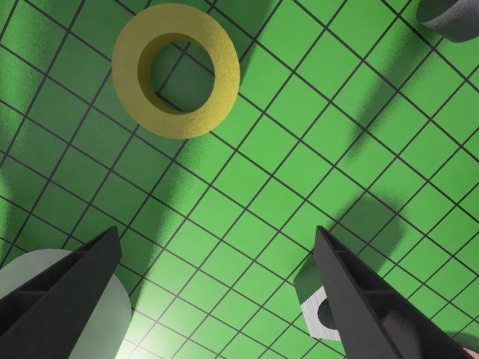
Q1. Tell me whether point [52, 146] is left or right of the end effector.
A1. left

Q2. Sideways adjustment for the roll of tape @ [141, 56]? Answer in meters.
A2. left 0.029 meters

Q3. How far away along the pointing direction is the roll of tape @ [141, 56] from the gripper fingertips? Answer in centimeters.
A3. around 1.0 centimeters

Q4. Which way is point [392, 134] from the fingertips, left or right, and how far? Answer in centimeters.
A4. right 8.9 centimeters

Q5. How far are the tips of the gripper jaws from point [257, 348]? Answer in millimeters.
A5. around 96 millimeters

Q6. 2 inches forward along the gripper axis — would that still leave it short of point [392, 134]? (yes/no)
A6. no

